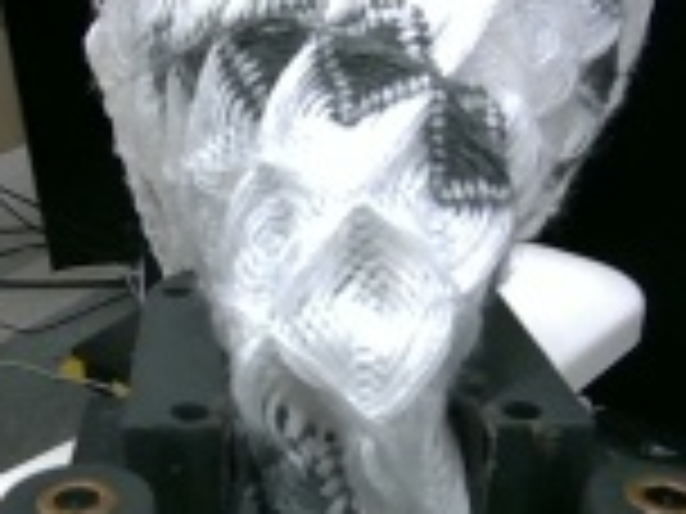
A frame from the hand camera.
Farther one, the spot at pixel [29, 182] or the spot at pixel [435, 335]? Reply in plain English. It would be the spot at pixel [29, 182].
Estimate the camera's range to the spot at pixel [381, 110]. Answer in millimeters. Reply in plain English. 77 mm, roughly.
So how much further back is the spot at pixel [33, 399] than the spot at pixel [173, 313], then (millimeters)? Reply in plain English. That's about 1578 mm.
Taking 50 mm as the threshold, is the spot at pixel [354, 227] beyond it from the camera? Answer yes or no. Yes.
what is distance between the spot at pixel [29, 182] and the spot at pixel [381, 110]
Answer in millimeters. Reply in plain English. Around 1835 mm, point to point.
